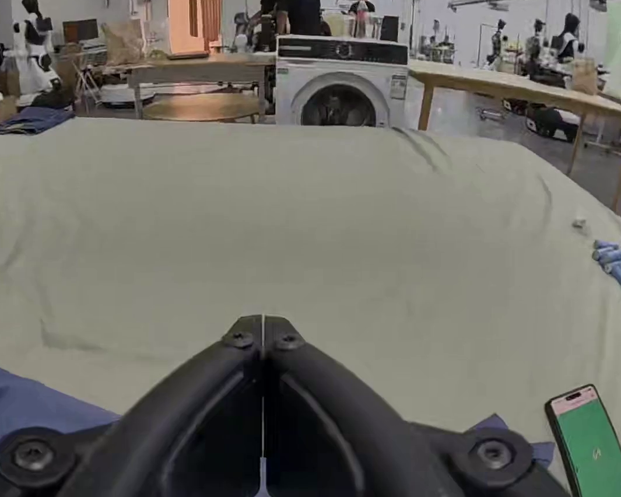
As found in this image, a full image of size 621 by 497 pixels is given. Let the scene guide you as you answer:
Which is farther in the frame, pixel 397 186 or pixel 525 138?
pixel 525 138

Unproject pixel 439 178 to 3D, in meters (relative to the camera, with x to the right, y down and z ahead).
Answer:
(0.295, -0.144, 0.706)

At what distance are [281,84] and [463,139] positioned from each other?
0.802m

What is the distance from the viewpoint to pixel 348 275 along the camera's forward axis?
1.430 ft

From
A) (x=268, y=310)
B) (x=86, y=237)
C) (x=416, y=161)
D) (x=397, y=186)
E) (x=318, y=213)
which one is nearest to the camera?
(x=268, y=310)

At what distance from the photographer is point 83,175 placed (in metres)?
0.594

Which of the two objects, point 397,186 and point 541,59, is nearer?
point 397,186

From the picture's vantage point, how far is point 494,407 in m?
0.284

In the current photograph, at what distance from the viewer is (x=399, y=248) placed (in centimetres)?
48.9

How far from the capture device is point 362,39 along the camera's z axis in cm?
120.1

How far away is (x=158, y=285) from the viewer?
38.4 cm

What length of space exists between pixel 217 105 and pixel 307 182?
139.0cm

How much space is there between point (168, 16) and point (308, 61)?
564.1cm

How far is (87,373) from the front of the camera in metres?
0.268

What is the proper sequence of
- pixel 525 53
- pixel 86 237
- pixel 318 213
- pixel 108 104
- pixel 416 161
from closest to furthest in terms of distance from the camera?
1. pixel 86 237
2. pixel 318 213
3. pixel 416 161
4. pixel 108 104
5. pixel 525 53

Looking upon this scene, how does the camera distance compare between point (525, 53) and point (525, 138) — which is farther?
point (525, 53)

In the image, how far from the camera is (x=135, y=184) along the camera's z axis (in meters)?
0.588

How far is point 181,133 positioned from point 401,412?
35.61 inches

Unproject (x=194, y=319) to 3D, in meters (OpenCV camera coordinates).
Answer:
(-0.125, 0.082, 0.351)

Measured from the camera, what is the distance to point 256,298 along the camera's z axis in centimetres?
39.0

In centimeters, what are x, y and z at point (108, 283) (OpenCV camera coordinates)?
(-25.1, 5.6, 36.9)

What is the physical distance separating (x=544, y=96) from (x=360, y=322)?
5.202 feet

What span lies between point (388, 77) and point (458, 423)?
134.7 centimetres
